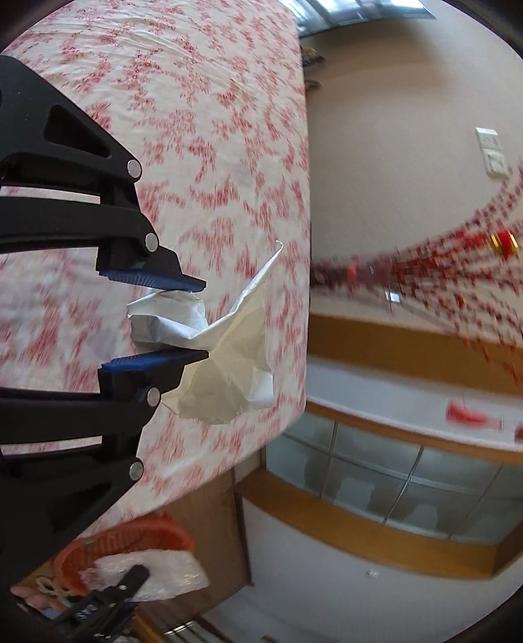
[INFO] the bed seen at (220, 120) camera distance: 9 in.
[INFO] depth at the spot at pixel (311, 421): 54 in.
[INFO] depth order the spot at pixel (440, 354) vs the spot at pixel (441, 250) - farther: The spot at pixel (440, 354).
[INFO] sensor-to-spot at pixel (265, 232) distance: 13 in.
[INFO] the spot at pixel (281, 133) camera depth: 13 in.
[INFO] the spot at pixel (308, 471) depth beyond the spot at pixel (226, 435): 43 in.
